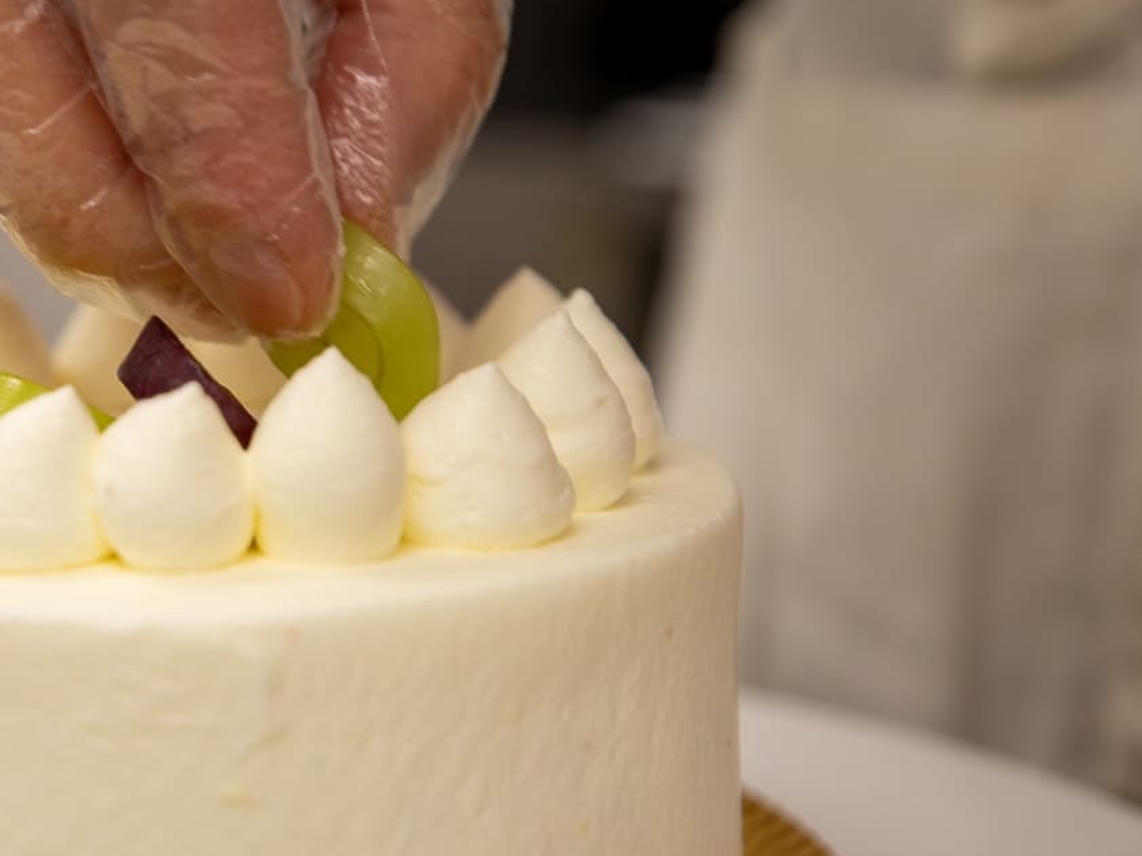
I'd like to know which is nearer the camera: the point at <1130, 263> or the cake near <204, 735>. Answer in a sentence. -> The point at <1130, 263> and the cake near <204, 735> differ in depth, and the closer of them is the cake near <204, 735>.
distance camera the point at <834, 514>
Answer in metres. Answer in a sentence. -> In camera coordinates, the point at <834, 514> has a depth of 0.648 m.
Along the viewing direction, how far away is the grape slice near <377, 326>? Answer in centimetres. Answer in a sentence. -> From where the picture was taken, the grape slice near <377, 326> is about 42.7 cm away.
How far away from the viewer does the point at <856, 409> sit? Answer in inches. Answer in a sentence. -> The camera is separated from the point at <856, 409> by 25.3 in.
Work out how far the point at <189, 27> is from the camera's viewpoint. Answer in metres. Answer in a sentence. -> The point at <189, 27> sits 0.399 m from the camera.
